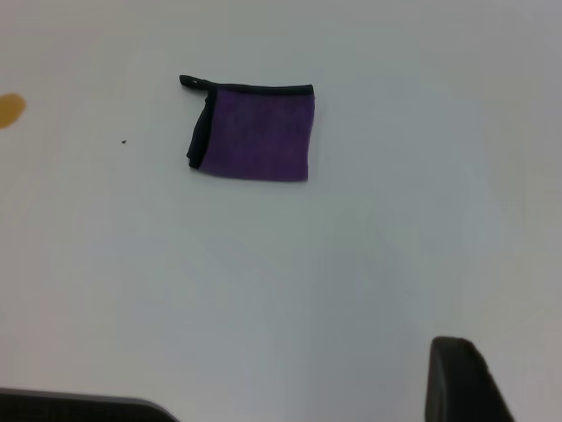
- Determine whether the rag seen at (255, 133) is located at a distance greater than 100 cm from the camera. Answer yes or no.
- no
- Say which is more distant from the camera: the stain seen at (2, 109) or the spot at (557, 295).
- the stain seen at (2, 109)
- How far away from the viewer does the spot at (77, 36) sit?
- around 65.2 cm
